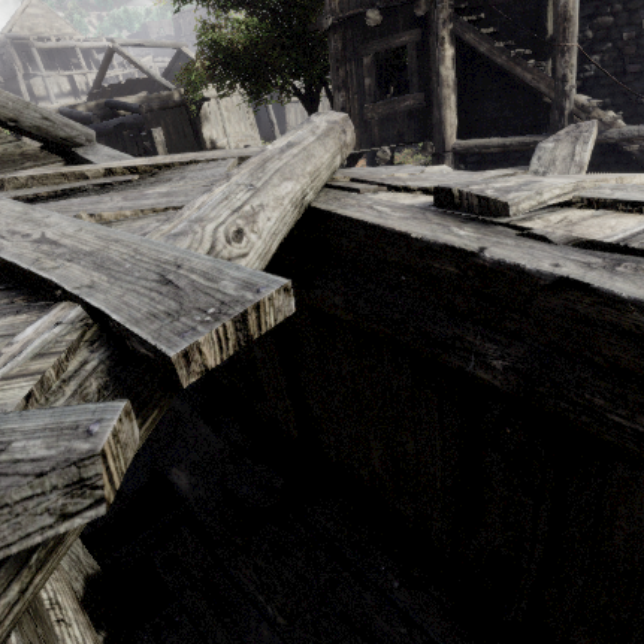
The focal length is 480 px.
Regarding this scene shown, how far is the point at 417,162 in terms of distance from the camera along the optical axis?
22852mm

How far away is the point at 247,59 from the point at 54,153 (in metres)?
10.2

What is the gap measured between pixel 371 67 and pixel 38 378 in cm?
1079

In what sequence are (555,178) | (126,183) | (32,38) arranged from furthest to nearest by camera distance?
(32,38)
(126,183)
(555,178)

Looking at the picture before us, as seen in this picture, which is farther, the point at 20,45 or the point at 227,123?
the point at 20,45

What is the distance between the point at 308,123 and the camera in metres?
3.49

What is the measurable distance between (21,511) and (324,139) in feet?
9.61

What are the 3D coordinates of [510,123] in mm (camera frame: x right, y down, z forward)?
(4683, -5004, 11750)

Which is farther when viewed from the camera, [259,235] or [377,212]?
[377,212]

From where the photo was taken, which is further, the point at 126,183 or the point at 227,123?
the point at 227,123

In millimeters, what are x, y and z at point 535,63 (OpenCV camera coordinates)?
(4181, -5105, 9181)

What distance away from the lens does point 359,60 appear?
10120mm

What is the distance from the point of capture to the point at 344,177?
3662 mm

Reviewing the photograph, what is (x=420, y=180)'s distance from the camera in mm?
3419

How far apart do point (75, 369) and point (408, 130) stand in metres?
10.7

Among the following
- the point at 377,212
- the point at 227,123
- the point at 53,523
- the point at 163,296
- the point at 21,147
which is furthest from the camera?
the point at 227,123

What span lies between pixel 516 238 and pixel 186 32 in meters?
75.0

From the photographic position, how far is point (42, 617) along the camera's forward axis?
1.31 meters

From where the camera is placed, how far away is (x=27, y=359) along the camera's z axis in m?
1.12

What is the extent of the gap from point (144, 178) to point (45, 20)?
4891cm

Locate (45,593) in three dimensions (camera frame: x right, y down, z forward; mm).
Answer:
(-844, 821, 1489)

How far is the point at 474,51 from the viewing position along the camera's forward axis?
11152 millimetres

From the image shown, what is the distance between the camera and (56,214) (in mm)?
2077
